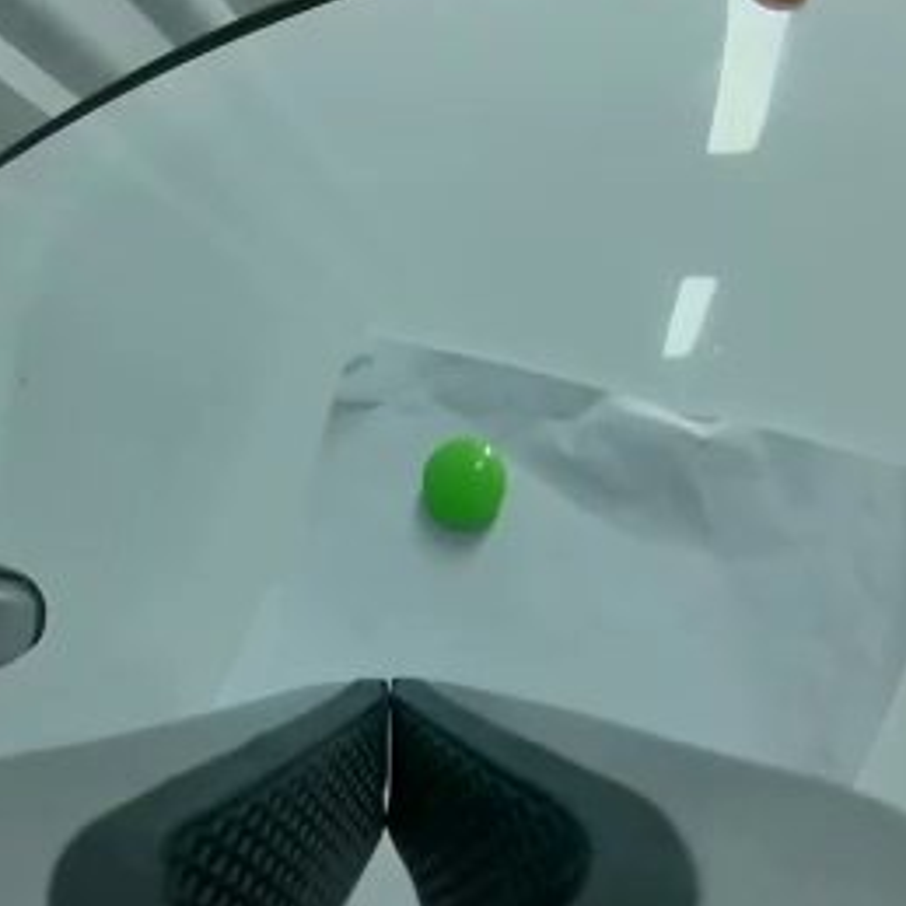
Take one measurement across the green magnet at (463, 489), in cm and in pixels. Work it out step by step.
Physical size ≈ 3.2 cm
Edges: (463, 439), (463, 533)
Size in pixels = 533 − 439 = 94 px
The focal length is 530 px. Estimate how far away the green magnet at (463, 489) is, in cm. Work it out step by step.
Distance = focal length × physical size ÷ size in pixels = 530 × 3.2 ÷ 94 = 18.0 cm
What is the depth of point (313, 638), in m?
0.190
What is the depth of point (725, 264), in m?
0.166
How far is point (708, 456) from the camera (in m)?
0.154
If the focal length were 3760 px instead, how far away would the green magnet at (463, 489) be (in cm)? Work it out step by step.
Distance = focal length × physical size ÷ size in pixels = 3760 × 3.2 ÷ 94 = 128.0 cm
